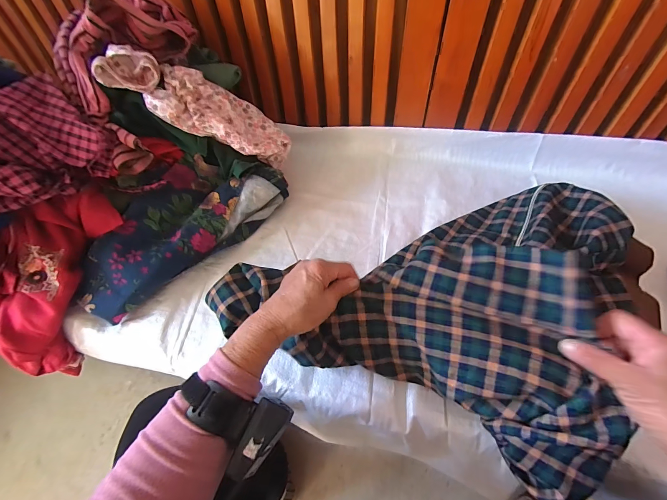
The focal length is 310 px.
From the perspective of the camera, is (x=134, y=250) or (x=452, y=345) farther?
(x=134, y=250)

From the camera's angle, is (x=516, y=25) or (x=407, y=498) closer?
(x=516, y=25)

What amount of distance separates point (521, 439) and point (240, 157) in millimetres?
535

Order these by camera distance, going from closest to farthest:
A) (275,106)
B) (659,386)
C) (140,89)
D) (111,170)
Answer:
(659,386) < (140,89) < (111,170) < (275,106)

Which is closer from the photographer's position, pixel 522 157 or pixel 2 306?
pixel 2 306

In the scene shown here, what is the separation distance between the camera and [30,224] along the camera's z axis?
45.8cm

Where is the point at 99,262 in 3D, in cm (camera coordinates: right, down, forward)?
(-35.1, 1.8, 46.3)

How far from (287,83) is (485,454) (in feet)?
2.158

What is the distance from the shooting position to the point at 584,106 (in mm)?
497

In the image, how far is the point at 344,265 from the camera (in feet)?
1.235

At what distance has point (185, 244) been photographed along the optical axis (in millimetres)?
477

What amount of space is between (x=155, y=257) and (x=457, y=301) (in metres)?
0.425

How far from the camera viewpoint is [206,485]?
27.7cm

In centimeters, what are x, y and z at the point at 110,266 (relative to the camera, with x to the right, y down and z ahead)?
(-33.0, 2.4, 45.7)

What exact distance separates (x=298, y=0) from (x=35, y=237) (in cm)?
53.7

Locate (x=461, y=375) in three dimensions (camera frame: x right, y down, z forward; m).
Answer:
(0.135, 0.132, 0.327)

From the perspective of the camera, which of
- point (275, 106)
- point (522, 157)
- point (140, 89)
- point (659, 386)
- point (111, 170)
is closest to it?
point (659, 386)

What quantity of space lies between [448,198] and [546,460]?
1.291 feet

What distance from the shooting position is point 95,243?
18.50 inches

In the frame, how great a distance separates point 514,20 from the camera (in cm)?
43.8

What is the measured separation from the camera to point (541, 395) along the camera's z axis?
0.998 feet

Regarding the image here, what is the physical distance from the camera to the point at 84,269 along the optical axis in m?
0.462

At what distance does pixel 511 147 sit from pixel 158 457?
673mm
